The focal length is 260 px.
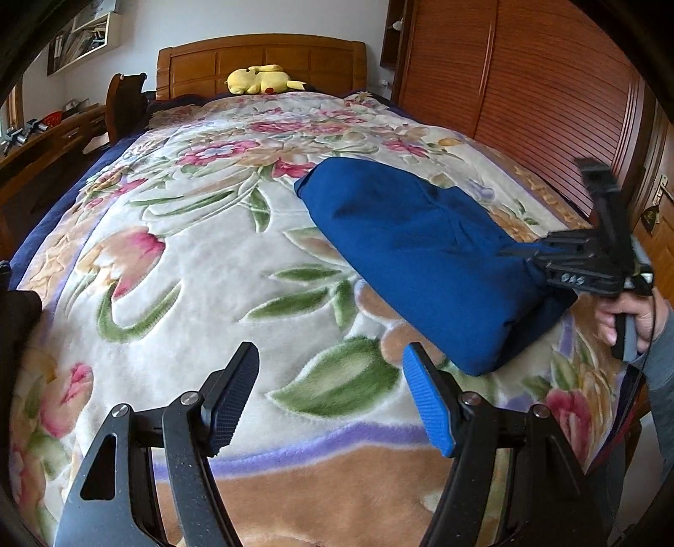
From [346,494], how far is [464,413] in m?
0.108

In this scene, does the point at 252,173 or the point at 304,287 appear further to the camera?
the point at 252,173

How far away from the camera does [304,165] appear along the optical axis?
47.8cm

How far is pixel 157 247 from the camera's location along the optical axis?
0.872 feet

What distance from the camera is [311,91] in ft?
3.908

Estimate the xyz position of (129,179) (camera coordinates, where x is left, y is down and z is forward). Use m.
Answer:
(0.460, -0.239, 0.429)

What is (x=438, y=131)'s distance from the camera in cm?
71.0

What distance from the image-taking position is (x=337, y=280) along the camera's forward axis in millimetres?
257

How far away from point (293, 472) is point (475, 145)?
88.9cm

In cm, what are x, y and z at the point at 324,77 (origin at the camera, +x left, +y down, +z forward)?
(4.1, -134.2, 130.5)

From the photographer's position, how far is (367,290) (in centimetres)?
25.1

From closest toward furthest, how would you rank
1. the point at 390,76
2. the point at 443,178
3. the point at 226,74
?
the point at 443,178, the point at 226,74, the point at 390,76

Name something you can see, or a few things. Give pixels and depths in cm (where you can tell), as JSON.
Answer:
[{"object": "yellow plush toy", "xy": [261, 80], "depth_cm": 109.1}, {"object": "wooden headboard", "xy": [261, 59]}, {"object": "floral bedspread", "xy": [202, 261], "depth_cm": 25.6}, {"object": "dark blue garment", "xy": [421, 253]}]

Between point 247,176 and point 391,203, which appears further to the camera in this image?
point 247,176

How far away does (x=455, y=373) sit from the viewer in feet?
0.609

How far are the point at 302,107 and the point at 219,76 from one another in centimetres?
67.4

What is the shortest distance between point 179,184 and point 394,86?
1507 mm

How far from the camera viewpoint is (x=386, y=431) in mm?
154
